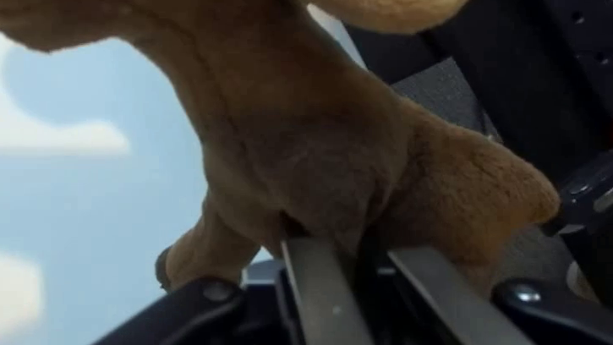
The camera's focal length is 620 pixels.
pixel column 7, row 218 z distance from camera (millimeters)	299
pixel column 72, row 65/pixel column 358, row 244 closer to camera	pixel column 358, row 244
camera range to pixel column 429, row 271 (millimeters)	130
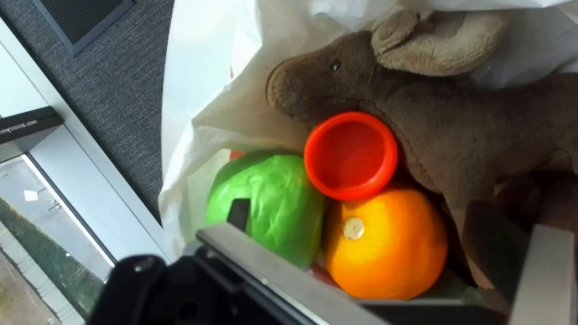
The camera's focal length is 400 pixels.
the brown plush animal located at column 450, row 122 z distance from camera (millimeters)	203
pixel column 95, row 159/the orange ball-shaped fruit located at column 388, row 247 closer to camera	orange ball-shaped fruit located at column 388, row 247
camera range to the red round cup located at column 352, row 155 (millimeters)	223
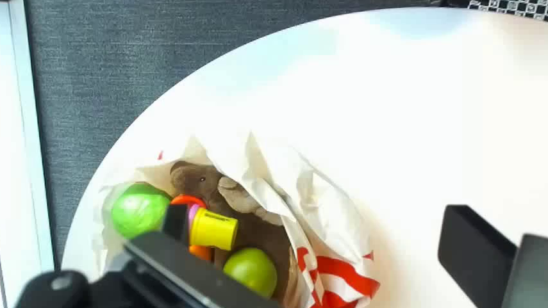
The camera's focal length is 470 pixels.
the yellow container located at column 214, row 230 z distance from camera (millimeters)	538
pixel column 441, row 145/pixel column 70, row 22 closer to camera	pixel column 441, row 145
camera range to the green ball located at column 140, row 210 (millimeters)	570
